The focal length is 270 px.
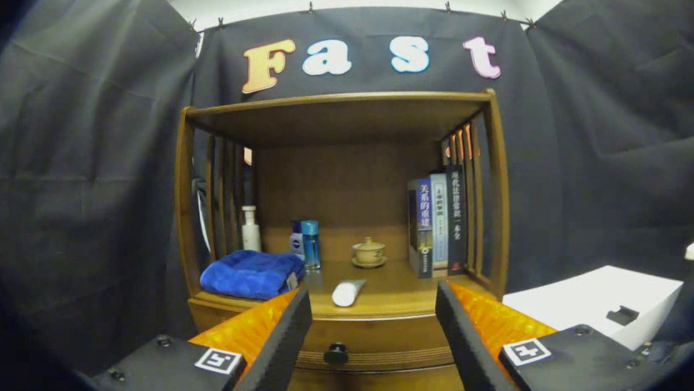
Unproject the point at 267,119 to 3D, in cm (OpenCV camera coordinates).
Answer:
(-16.0, -17.1, 51.0)

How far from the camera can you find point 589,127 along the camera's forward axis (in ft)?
2.98

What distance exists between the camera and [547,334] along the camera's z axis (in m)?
0.06

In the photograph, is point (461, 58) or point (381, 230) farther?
point (461, 58)

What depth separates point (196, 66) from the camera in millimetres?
1275

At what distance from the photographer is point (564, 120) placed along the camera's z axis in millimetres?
1043

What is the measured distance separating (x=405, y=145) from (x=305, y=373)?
701 millimetres

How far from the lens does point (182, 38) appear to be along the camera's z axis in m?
1.11

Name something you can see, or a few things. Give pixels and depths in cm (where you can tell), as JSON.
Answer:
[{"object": "brown wooden cabinet", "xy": [342, 218], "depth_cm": 77.6}, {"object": "small lidded clay cup", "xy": [368, 253], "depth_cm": 66.7}, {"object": "countertop", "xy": [404, 296], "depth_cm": 46.7}, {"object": "white tube", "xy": [347, 293], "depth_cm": 44.1}, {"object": "white box", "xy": [591, 303]}, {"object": "folded blue towel", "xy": [251, 273], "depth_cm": 47.7}]

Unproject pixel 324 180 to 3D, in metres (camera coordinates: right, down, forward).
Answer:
(-0.066, -0.049, 0.787)

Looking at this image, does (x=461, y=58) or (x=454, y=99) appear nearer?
(x=454, y=99)

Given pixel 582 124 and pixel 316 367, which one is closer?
pixel 316 367

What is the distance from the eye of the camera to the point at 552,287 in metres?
0.59

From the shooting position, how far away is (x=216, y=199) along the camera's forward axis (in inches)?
22.34

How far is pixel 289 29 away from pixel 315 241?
4.586 feet

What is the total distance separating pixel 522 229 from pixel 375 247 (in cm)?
82.9

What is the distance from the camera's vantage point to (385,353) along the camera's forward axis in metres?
0.38

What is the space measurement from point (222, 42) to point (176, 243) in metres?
1.36
